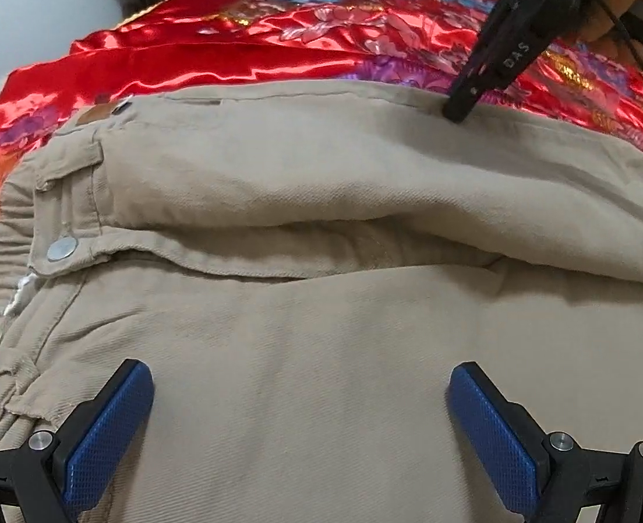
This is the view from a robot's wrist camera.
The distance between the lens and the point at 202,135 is 14.9 centimeters.
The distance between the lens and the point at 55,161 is 13.4 centimeters.
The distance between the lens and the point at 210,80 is 27.7 centimeters.
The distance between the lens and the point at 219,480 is 8.6 centimeters.
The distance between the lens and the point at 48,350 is 9.9 centimeters.
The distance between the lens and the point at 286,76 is 27.9 centimeters.
